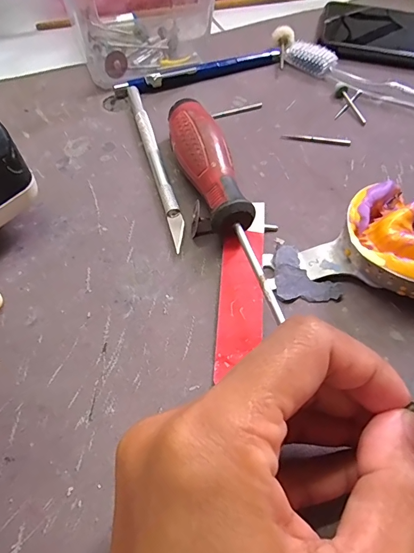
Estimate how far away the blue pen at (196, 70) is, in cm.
28.5
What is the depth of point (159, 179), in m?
0.232
